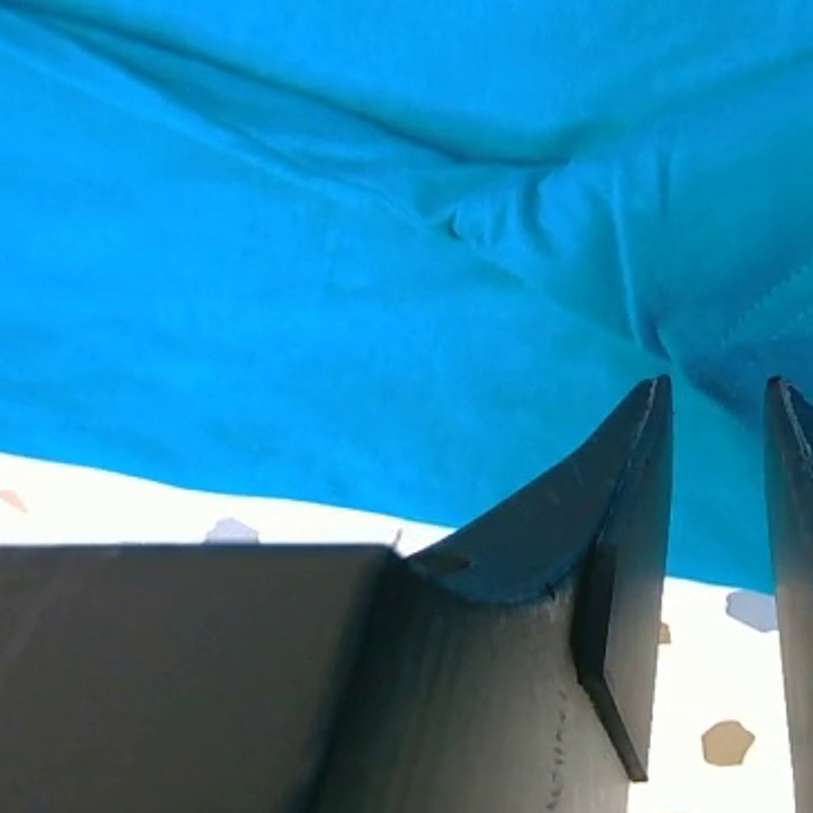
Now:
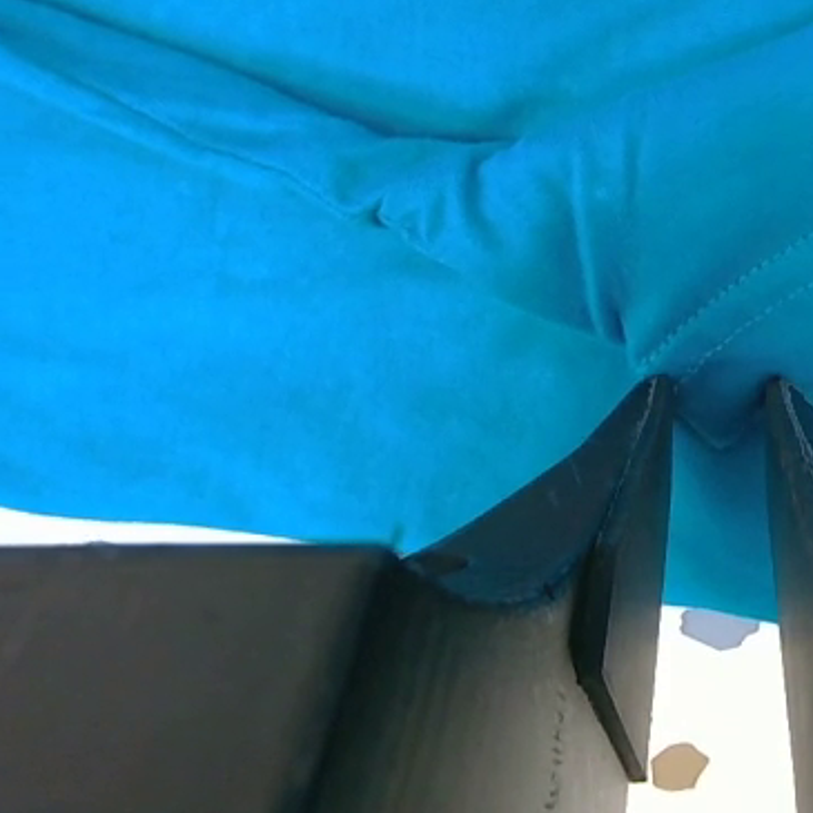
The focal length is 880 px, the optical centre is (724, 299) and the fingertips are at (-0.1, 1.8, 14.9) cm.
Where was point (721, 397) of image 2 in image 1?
[754, 393]
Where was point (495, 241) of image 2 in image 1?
[548, 248]
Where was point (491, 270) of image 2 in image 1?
[543, 273]
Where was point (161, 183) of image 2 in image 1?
[281, 204]
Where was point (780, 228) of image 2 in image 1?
[802, 237]
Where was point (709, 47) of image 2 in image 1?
[738, 77]
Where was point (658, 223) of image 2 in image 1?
[688, 232]
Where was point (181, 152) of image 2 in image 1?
[294, 176]
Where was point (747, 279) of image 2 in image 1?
[778, 288]
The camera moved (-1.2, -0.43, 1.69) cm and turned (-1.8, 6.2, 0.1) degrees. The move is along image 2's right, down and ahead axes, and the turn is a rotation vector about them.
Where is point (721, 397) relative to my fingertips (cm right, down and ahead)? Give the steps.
Match in image 1: (754, 393)
Lens distortion: small
Without the rotation = (754, 393) rotated by (1.8, -6.2, -0.1) degrees = (659, 365)
Disparity in x = 659 - 721 = -62 px
Pixels from centre = 659 - 724 = -65 px
Depth = (focal length * move right - pixels from centre * move ahead) / disparity = (880 * (-1.2) - (-65) * 1.69) / (-62) = (-1056 - (-109.85)) / (-62) = -946.15 / (-62) = 15.3 cm
Right of the camera = (x - centre x) * depth / focal length = (721 - 724) * 15.3 / 880 = -0.1 cm
Down from the camera = (y - centre y) * depth / focal length = (397 - 299) * 15.3 / 880 = 1.7 cm
Offset = (right, down, depth) - fingertips = (-0.1, 1.7, 15.3) - (-0.1, 1.8, 14.9) = (0.0, -0.1, 0.4) cm
Is that point where the fingertips would close? yes
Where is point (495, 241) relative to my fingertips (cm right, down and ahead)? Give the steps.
Match in image 1: (548, 248)
Lens distortion: small
Without the rotation = (548, 248) rotated by (1.8, -6.2, -0.1) degrees = (446, 219)
Disparity in x = 446 - 495 = -49 px
Pixels from centre = 446 - 724 = -278 px
Depth = (focal length * move right - pixels from centre * move ahead) / disparity = (880 * (-1.2) - (-278) * 1.69) / (-49) = (-1056 - (-469.82)) / (-49) = -586.18 / (-49) = 12.0 cm
Right of the camera = (x - centre x) * depth / focal length = (495 - 724) * 12.0 / 880 = -3.1 cm
Down from the camera = (y - centre y) * depth / focal length = (241 - 299) * 12.0 / 880 = -0.8 cm
Offset = (right, down, depth) - fingertips = (-3.1, -0.8, 12.0) - (-0.1, 1.8, 14.9) = (-3.0, -2.6, -2.9) cm
Is that point where the fingertips would close? no
